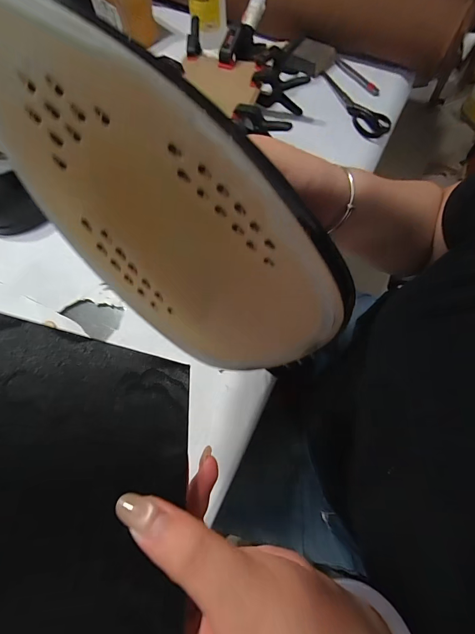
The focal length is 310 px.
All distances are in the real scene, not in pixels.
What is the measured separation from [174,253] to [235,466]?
31.9 centimetres

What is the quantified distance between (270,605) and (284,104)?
701 millimetres

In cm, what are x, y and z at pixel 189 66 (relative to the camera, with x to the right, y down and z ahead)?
(-9.4, -49.0, 60.7)

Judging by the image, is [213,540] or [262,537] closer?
[213,540]

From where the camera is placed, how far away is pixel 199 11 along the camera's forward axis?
25.99 inches

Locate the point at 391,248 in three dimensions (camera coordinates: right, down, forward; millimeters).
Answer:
(169, -75, 341)

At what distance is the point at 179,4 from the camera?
0.771 m

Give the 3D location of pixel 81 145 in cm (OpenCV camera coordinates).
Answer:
(-6.1, -6.7, 12.2)

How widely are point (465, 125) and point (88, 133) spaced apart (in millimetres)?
2077

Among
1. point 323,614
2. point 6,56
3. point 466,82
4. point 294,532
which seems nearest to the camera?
point 6,56

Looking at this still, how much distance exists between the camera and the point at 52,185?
133 mm

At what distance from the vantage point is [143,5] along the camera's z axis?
0.714 metres

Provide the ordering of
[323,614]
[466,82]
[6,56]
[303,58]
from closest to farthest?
[6,56]
[323,614]
[303,58]
[466,82]

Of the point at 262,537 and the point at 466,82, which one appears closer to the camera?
the point at 262,537

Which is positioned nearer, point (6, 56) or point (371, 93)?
point (6, 56)

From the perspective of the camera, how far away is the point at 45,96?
0.111 metres

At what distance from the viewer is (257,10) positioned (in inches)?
23.71

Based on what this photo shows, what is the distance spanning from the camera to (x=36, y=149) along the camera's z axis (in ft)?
0.404

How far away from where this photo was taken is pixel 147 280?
0.167m

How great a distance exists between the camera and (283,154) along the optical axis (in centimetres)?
23.1

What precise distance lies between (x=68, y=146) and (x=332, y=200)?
0.653 ft

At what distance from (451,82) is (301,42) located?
1.490 metres

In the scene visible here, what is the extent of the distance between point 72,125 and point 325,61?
2.449 ft
